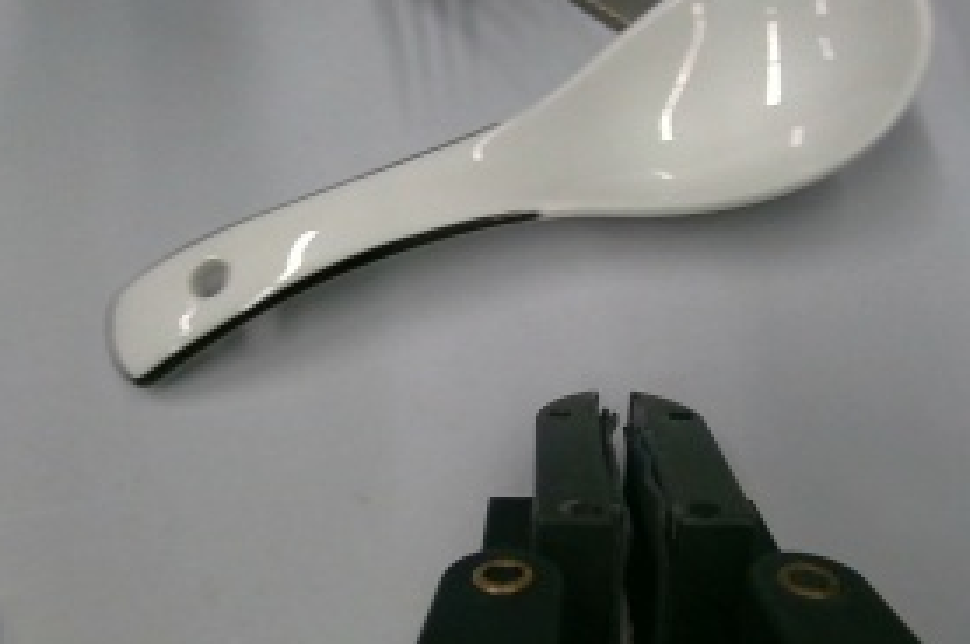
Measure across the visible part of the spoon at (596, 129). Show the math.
True span ≈ 12.0 cm
Endpoints: (161, 259), (930, 30)
Span in pixels = √((930 - 161)² + (259 - 30)²) = 802 px
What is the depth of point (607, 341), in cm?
12.1
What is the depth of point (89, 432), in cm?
11.5
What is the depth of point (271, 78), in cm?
13.7
